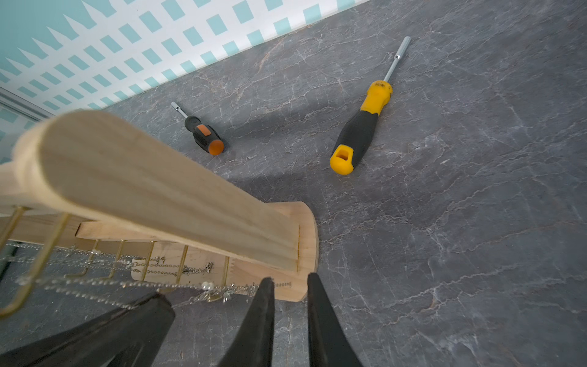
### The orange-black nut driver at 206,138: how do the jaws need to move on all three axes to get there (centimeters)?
12.1 centimeters to the left, 0.2 centimeters up and 22.8 centimeters forward from the fingertips.

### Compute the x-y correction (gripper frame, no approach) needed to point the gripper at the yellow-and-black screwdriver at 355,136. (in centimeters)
To center the yellow-and-black screwdriver at 355,136 on the tool axis, the gripper moves 6.8 centimeters to the right and 2.8 centimeters up.

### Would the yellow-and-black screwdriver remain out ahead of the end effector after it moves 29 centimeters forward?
No

